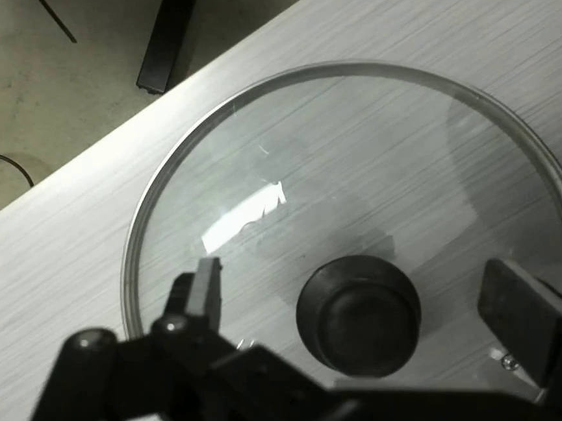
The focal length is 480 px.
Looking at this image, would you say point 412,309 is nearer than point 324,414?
No

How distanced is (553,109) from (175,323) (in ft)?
0.757

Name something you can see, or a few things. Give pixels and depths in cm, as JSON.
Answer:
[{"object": "lid", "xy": [357, 232], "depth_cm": 26.2}]

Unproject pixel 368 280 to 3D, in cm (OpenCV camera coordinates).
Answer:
(3.9, 3.2, 21.6)

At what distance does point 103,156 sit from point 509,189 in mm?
218

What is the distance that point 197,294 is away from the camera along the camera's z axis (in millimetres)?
130

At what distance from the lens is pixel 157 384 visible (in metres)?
0.110

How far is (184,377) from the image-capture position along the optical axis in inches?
4.03

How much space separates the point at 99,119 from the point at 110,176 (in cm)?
97.1

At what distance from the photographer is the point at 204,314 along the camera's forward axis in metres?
0.121

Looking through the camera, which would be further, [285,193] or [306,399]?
[285,193]

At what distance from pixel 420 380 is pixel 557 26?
0.201 m

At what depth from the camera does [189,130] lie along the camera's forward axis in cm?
24.8

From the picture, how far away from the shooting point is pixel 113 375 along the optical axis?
0.316 ft

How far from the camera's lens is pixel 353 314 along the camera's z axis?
8.32 inches

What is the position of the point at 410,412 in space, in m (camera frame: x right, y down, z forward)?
(0.024, 0.038, 0.090)

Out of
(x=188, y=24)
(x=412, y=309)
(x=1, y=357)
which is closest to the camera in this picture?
(x=412, y=309)

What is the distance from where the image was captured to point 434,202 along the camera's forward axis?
0.853 feet
